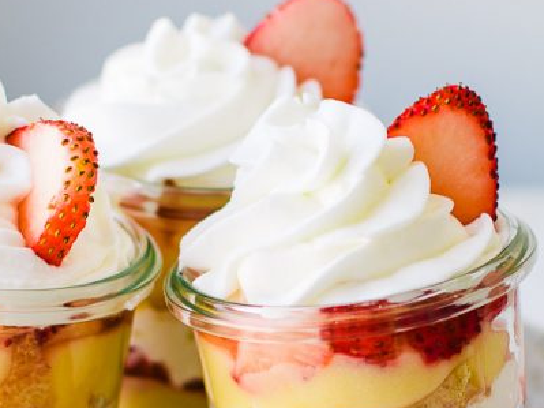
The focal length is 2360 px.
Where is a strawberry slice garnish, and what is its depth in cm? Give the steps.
Pixel: (55, 184)
Endpoints: (52, 265), (57, 119)
Span in pixels = √((57 - 52)² + (265 - 119)²) = 146 px
Actual span ≈ 3.5 cm
Depth = focal length × actual span / span in pixels = 2360 × 3.5 / 146 = 56.6 cm
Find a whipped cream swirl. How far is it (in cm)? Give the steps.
Pixel: (330, 216)
Endpoints: (186, 235), (487, 216)
Span in pixels = √((487 - 186)² + (235 - 216)²) = 302 px
Actual span ≈ 7.2 cm
Depth = focal length × actual span / span in pixels = 2360 × 7.2 / 302 = 56.3 cm
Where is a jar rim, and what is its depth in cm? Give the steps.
Pixel: (356, 310)
Endpoints: (183, 322), (529, 269)
Span in pixels = √((529 - 183)² + (322 - 269)²) = 350 px
Actual span ≈ 8.2 cm
Depth = focal length × actual span / span in pixels = 2360 × 8.2 / 350 = 55.3 cm
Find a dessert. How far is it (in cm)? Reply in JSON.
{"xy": [367, 371], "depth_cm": 54.2}
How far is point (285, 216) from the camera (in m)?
0.559
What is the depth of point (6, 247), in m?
0.558
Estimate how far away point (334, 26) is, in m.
0.685
